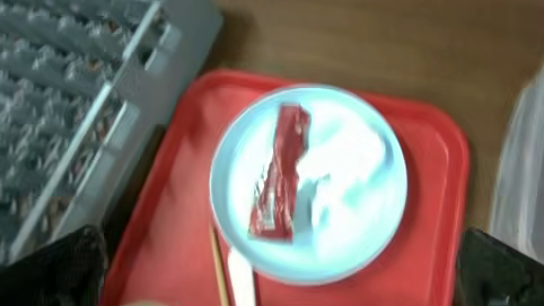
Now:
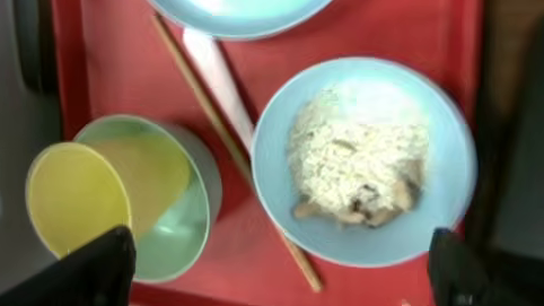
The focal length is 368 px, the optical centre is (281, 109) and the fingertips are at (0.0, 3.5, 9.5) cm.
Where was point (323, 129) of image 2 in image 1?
out of view
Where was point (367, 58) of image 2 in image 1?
out of view
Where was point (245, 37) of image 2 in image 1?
[277, 277]
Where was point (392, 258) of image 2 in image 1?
out of view
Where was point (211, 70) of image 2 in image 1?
[241, 291]
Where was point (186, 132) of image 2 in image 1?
out of view
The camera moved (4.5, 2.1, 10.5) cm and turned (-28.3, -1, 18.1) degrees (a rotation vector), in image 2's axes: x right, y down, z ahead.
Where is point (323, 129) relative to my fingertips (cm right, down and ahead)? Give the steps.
In image 1: out of view, so can't triangulate
Depth by eye ≈ 24.5 cm
Right of the camera = (x - centre x) × depth / focal length = (323 - 281) × 24.5 / 368 = 2.8 cm
Down from the camera = (y - centre y) × depth / focal length = (129 - 109) × 24.5 / 368 = 1.3 cm
Offset = (right, down, depth) - fingertips = (2.8, 1.3, 24.5) - (0.0, 3.5, 9.5) = (2.8, -2.2, 15.0) cm
Between the fingers? no
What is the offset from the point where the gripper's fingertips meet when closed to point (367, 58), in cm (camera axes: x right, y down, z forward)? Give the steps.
In image 1: out of view, so can't triangulate
Depth by eye ≈ 22.0 cm
Right of the camera = (x - centre x) × depth / focal length = (367 - 281) × 22.0 / 368 = 5.1 cm
Down from the camera = (y - centre y) × depth / focal length = (58 - 109) × 22.0 / 368 = -3.0 cm
Offset = (right, down, depth) - fingertips = (5.1, -3.0, 22.0) - (0.0, 3.5, 9.5) = (5.1, -6.5, 12.5) cm
Between the fingers? no
